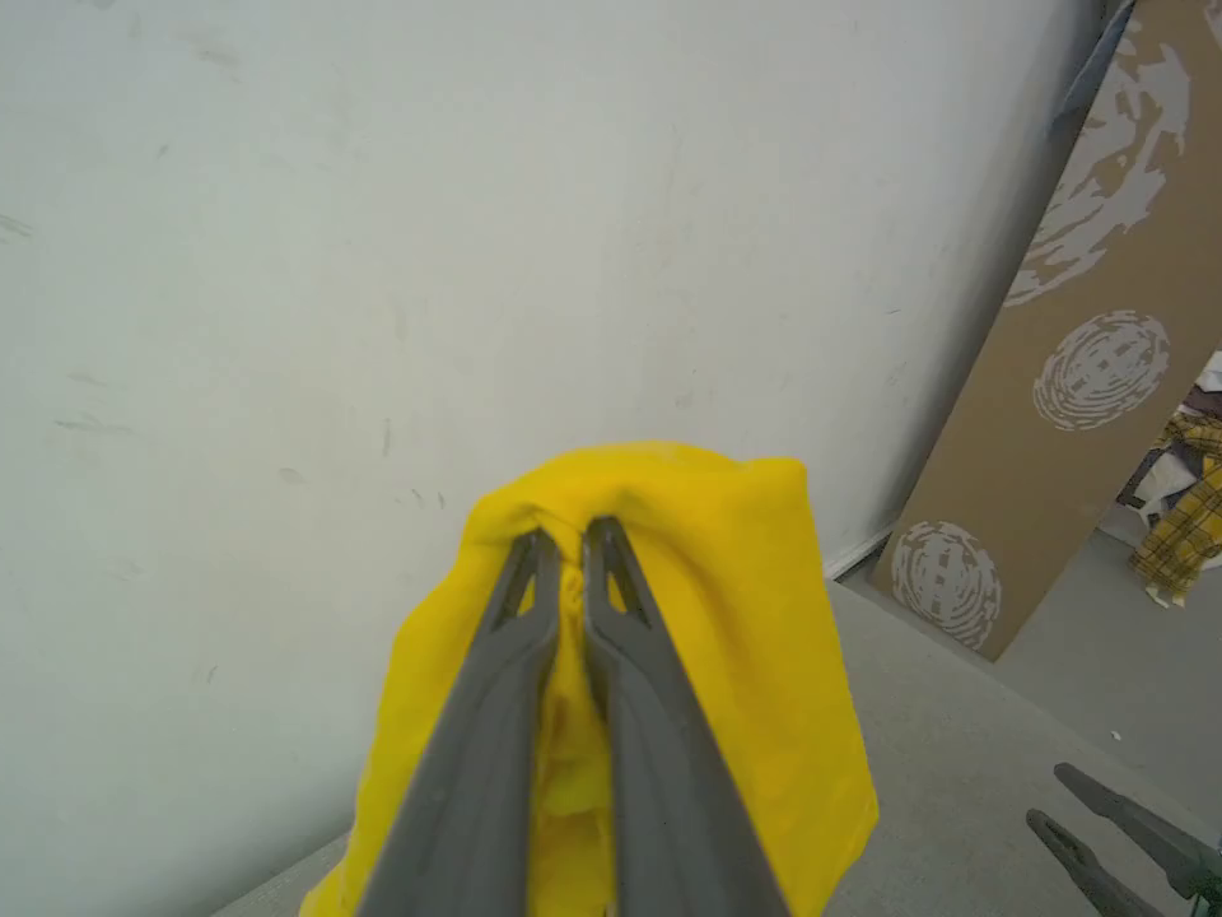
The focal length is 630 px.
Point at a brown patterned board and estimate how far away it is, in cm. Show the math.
Pixel: (1104, 330)
Edge pixels: (1037, 232), (1216, 344)
Size in pixels = sqrt((1216 - 1037)^2 + (344 - 232)^2) = 211 px
True size ≈ 22.5 cm
Distance from the camera = focal length * true size / size in pixels = 630 * 22.5 / 211 = 67.2 cm
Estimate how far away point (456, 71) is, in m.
0.304
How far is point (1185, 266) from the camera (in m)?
0.650
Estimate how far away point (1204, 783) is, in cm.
80.2
